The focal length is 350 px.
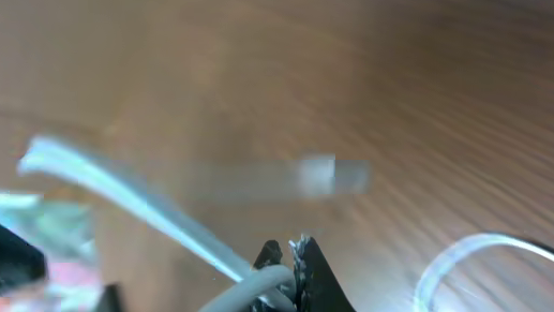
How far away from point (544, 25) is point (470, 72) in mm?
47

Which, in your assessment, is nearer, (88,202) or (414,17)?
(414,17)

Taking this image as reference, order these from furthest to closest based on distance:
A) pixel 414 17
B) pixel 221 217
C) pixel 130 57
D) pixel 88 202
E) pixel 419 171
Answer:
pixel 88 202 > pixel 130 57 > pixel 221 217 > pixel 414 17 > pixel 419 171

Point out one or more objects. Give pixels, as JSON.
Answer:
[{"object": "white cable", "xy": [134, 206]}]

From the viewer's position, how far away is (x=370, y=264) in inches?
10.40

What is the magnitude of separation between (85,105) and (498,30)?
2.708 ft

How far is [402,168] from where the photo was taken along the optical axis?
258mm

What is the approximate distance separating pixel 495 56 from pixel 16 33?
813mm

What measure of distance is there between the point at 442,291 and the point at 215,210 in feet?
0.908

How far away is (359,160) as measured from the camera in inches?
11.31

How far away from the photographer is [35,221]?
88.7cm

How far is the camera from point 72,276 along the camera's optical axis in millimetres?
1022

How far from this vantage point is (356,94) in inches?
11.89

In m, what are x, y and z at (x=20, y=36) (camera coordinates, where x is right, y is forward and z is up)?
(-0.507, 0.680, 0.236)

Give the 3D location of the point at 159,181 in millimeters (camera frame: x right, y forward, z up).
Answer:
(-192, 571, -42)

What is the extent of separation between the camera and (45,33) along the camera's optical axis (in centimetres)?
69.5

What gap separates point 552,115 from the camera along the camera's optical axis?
0.195m

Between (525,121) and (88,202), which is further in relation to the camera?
(88,202)
